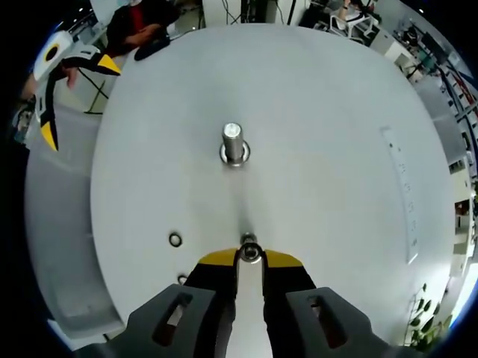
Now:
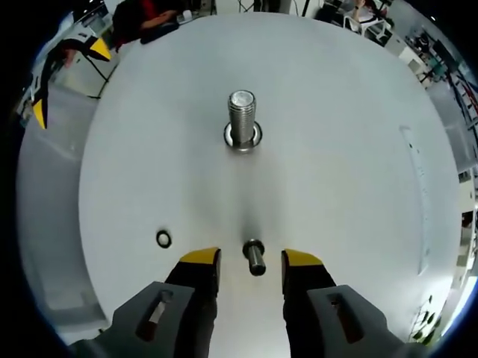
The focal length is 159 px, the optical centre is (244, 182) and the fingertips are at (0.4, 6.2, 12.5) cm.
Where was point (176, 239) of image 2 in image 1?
[186, 239]
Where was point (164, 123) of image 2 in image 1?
[166, 141]
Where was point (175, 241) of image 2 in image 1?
[185, 240]
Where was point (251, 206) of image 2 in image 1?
[245, 211]
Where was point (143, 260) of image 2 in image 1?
[157, 259]
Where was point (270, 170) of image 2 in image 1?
[259, 180]
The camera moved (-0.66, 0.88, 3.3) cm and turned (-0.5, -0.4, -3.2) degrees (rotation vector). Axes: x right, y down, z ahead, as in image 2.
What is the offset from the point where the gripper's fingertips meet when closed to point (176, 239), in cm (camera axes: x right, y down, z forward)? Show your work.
In image 1: (186, 239)
Lens distortion: too large to triangulate
Estimated depth ≈ 14.5 cm
Right of the camera ≈ -7.0 cm
Down from the camera ≈ 5.8 cm
Offset = (right, down, depth) − fingertips = (-7.0, 5.8, 14.5) − (0.4, 6.2, 12.5) = (-7.4, -0.4, 2.0) cm
If I closed now, would that point be between the fingertips? no
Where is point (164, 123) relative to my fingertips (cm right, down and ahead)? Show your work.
In image 1: (166, 141)
Lens distortion: too large to triangulate
Estimated depth ≈ 17.1 cm
Right of the camera ≈ -10.0 cm
Down from the camera ≈ -7.4 cm
Offset = (right, down, depth) − fingertips = (-10.0, -7.4, 17.1) − (0.4, 6.2, 12.5) = (-10.4, -13.6, 4.6) cm
If I closed now, would that point be between the fingertips? no
